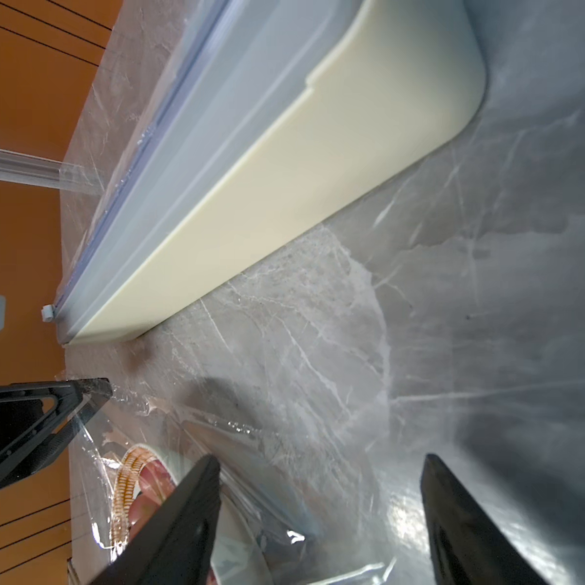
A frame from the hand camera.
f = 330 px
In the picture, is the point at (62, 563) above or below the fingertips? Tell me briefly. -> The point at (62, 563) appears below the fingertips in the picture.
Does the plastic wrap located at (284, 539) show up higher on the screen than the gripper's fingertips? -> No.
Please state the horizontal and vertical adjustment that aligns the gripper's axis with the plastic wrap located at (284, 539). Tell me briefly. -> Go 1.8 cm to the left and 9.4 cm down.
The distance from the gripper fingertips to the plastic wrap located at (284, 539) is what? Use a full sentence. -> The plastic wrap located at (284, 539) lies roughly 10.1 cm from the fingertips.
